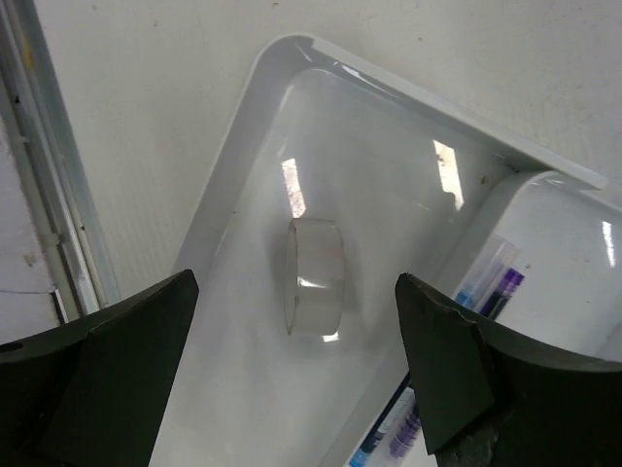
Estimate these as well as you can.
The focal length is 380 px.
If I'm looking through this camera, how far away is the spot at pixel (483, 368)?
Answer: Approximately 7.7cm.
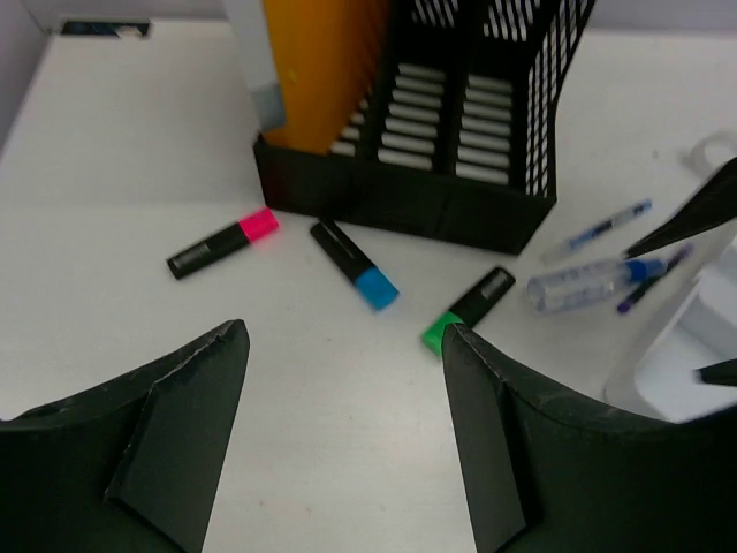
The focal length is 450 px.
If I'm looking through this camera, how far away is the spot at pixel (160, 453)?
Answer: Approximately 8.8cm.
